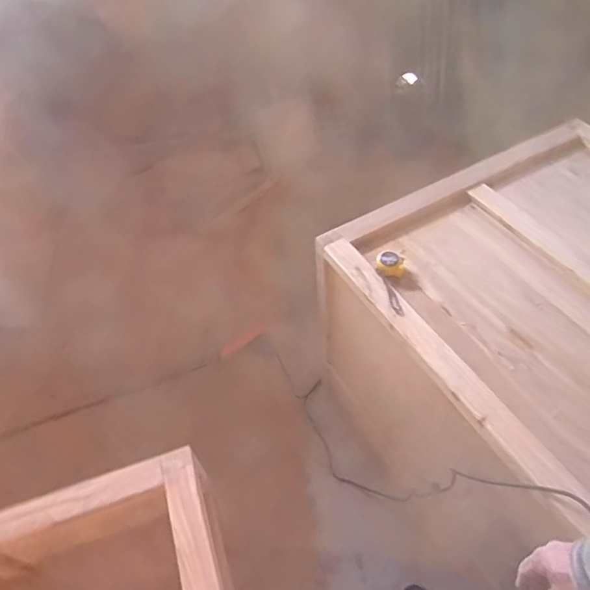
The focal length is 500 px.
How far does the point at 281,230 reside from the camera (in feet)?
8.96

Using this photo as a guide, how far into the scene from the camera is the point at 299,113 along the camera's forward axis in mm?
2363

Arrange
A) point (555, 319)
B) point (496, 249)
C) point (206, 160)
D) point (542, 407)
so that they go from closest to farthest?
1. point (542, 407)
2. point (555, 319)
3. point (496, 249)
4. point (206, 160)

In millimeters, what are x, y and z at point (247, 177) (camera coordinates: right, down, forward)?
(-228, -559, 2384)

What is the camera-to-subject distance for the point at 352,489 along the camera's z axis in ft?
4.84

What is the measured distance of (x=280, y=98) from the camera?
2.27m

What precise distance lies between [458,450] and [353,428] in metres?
0.52

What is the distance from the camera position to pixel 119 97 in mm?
2122

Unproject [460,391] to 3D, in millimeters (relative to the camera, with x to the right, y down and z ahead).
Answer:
(296, 173, 895)

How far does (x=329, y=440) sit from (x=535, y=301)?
2.564ft

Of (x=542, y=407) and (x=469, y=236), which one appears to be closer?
(x=542, y=407)

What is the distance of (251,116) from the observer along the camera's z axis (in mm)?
2353

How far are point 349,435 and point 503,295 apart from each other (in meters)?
0.67

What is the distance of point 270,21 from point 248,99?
0.37 meters

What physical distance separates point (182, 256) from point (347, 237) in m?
1.31

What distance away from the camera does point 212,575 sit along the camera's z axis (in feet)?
2.75

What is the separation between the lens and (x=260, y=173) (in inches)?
96.44

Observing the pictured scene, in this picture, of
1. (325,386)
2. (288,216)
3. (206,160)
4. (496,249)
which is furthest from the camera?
(288,216)

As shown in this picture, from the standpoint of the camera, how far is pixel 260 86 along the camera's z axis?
2267 millimetres

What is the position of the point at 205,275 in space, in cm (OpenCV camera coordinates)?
(-42.6, -9.1, 237.0)

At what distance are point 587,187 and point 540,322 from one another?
439 millimetres

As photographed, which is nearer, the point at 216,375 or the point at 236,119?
the point at 216,375

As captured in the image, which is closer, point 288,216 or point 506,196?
point 506,196
